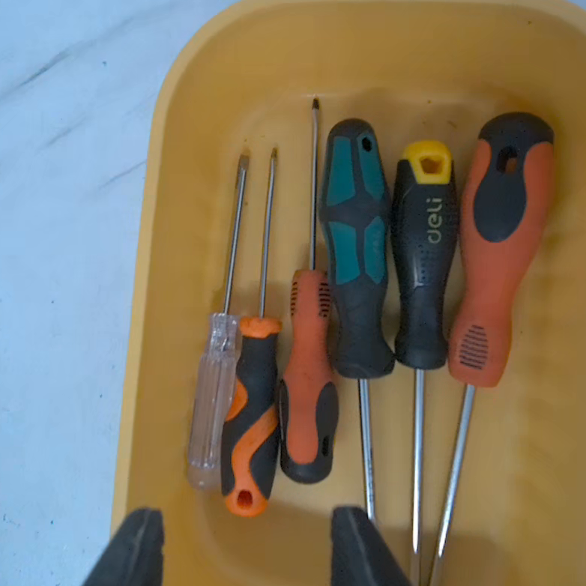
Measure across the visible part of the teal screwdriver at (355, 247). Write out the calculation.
Physical size ~ 13.3 cm
Endpoints: (352, 118), (362, 453)
Size in pixels = sqrt((362 - 352)**2 + (453 - 118)**2) = 335 px
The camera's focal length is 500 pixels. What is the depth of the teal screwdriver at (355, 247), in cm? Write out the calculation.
Depth = focal length * physical size / size in pixels = 500 * 13.3 / 335 = 19.9 cm
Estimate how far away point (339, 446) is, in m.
0.227
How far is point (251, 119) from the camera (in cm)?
24.1
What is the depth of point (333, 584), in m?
0.095
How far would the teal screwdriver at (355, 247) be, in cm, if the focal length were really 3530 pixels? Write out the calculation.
Depth = focal length * physical size / size in pixels = 3530 * 13.3 / 335 = 140.1 cm
